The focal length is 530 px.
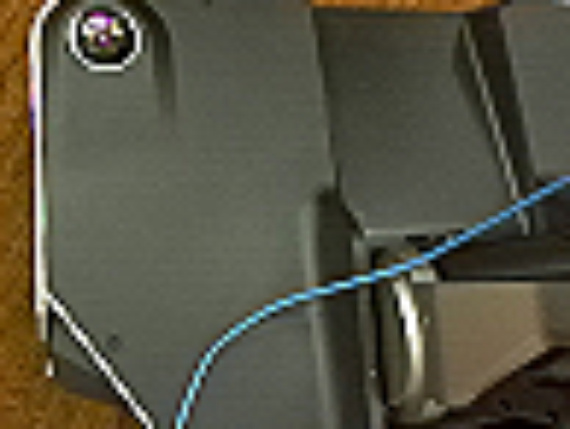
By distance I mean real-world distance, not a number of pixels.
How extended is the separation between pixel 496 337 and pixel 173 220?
9.67 inches

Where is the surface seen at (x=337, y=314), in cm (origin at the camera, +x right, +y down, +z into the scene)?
(4.0, 7.5, 39.7)

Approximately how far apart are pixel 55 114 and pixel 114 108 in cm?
4.3

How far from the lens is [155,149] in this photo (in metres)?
0.426

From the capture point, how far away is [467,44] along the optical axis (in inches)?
21.17

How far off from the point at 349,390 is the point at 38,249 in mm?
251

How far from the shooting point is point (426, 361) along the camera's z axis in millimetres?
356

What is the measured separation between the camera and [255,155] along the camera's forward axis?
0.434 m

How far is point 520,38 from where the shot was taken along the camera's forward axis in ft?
1.712

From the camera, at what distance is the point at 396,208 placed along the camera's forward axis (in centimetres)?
47.3

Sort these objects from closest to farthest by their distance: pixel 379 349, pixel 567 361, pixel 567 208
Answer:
pixel 567 361 → pixel 379 349 → pixel 567 208

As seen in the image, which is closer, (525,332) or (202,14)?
(525,332)

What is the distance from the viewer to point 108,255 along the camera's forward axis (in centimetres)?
40.3

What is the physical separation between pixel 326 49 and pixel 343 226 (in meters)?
0.193

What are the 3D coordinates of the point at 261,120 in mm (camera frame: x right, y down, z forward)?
(-19, -77, 442)

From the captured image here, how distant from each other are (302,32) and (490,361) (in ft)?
1.021

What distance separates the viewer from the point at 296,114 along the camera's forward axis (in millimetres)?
447

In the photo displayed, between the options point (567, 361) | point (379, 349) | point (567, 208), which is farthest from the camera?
point (567, 208)

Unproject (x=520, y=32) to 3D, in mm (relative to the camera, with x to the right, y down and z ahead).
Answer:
(234, -182, 523)

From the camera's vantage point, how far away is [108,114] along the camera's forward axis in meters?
0.426

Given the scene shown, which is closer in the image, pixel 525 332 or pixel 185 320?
pixel 525 332

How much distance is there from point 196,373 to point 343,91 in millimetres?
282

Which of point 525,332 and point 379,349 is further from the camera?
point 379,349
